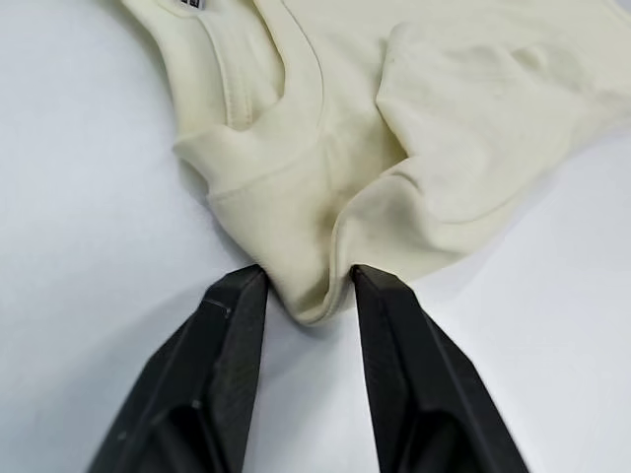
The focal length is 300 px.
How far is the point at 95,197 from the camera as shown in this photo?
9.0cm

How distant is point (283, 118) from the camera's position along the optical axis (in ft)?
0.34

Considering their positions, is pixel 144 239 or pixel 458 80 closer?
pixel 144 239

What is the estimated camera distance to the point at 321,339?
9.9 cm

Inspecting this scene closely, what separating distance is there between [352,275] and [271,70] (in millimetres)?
82

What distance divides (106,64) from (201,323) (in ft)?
0.33

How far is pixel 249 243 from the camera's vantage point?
0.293 feet

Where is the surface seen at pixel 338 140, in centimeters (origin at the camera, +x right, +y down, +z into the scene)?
(0.9, -4.2, 11.0)

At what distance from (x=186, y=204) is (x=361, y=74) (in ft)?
0.28

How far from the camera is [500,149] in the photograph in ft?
0.42

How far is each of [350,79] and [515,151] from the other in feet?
0.26

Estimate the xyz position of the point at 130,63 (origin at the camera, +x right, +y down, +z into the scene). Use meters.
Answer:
(-0.064, -0.066, 0.104)

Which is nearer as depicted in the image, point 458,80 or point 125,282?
point 125,282

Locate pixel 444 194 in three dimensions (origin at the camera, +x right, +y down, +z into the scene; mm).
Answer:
(47, -21, 108)

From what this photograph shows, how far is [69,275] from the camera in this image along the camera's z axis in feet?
0.27

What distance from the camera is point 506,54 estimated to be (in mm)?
152

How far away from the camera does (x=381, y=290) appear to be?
0.07 m

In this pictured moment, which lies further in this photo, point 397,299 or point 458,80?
point 458,80

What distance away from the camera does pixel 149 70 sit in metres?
0.10

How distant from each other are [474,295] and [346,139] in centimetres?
8.2

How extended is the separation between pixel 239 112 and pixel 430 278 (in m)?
0.09
